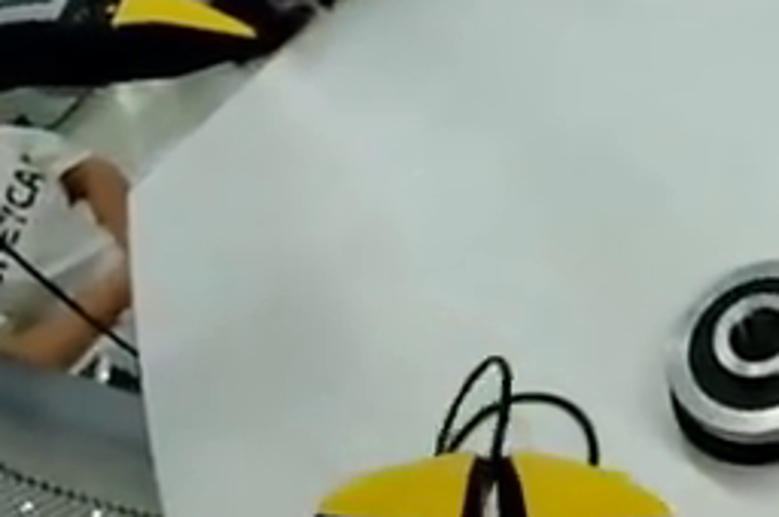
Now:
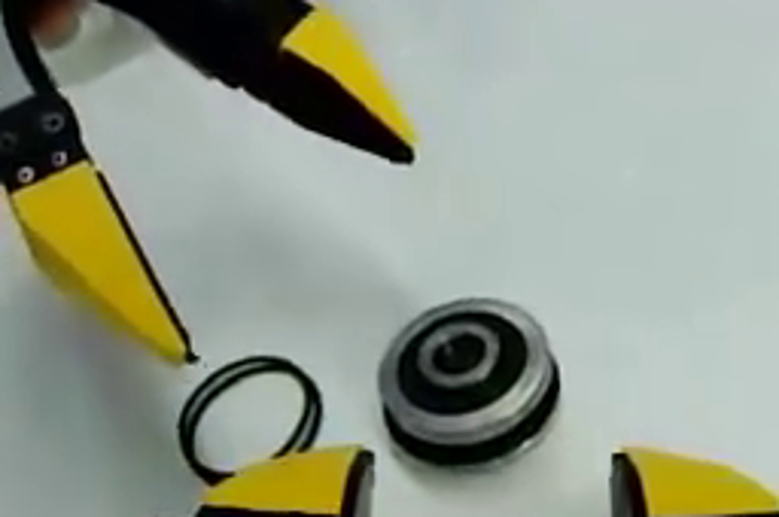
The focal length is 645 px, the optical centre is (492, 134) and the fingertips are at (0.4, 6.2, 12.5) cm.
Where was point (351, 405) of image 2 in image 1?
[618, 420]
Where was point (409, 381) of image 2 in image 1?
[707, 376]
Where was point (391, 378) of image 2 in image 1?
[683, 375]
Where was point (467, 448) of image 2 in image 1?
out of view
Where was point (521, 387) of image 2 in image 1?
out of view
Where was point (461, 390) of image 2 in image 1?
[769, 379]
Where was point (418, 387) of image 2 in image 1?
[719, 382]
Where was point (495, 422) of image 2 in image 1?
out of view
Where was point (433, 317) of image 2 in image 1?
[717, 294]
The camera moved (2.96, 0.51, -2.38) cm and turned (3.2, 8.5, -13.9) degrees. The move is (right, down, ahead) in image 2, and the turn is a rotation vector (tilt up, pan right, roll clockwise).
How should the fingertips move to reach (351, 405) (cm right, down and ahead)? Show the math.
Match in image 1: (618, 420)
Lens distortion: too large to triangulate
Estimated depth ≈ 15.9 cm
Right of the camera ≈ -3.8 cm
Down from the camera ≈ 7.3 cm
From the fingertips = (right, down, depth) - fingertips = (-3.8, 7.3, 15.9) - (0.4, 6.2, 12.5) = (-4.2, 1.1, 3.4) cm
Would closing now pinch that exact spot? no
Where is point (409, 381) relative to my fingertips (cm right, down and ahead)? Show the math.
Match in image 1: (707, 376)
Lens distortion: too large to triangulate
Estimated depth ≈ 14.1 cm
Right of the camera ≈ -1.9 cm
Down from the camera ≈ 5.7 cm
From the fingertips = (right, down, depth) - fingertips = (-1.9, 5.7, 14.1) - (0.4, 6.2, 12.5) = (-2.3, -0.5, 1.6) cm
Would closing now pinch that exact spot? no
